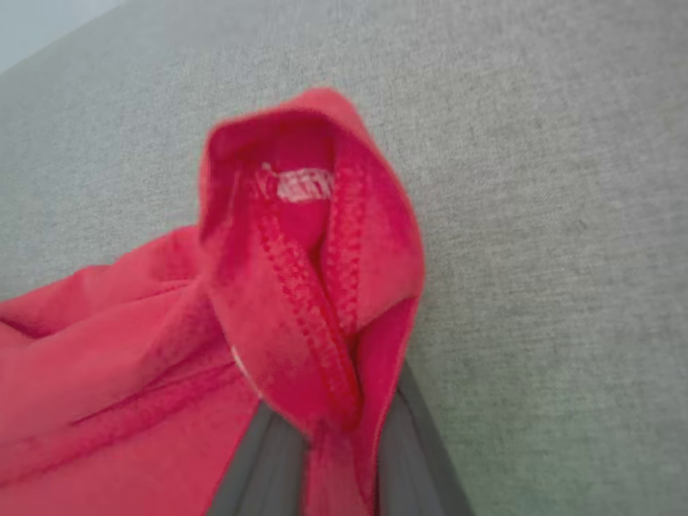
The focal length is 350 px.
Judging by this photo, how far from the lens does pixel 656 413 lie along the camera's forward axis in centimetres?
8.6

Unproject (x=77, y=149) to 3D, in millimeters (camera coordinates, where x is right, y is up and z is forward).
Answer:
(-160, 65, 210)

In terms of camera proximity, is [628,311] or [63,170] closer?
[628,311]

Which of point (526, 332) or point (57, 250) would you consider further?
point (57, 250)

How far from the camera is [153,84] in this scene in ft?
0.688

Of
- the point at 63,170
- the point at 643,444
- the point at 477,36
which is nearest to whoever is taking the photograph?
the point at 643,444

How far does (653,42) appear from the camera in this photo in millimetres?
116

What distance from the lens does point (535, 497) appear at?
3.51 inches

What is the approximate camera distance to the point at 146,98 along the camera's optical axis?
0.674 ft

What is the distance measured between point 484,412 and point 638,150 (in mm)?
93

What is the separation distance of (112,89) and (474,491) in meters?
0.283

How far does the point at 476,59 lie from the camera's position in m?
0.135

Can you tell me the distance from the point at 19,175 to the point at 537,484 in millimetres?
311

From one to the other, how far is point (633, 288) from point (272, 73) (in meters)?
0.170

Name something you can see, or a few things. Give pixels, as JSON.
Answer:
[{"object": "garment", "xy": [104, 372]}]

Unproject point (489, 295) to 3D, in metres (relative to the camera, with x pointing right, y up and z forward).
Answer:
(0.043, -0.011, 0.105)

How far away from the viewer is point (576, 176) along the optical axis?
10.9 cm

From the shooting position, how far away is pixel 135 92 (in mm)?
214
